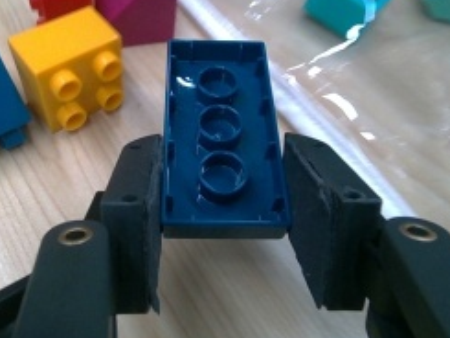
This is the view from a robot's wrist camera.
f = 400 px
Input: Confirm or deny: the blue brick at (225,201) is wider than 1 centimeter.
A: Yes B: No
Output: A: Yes
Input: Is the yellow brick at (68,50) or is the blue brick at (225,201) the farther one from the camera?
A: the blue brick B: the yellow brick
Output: B: the yellow brick
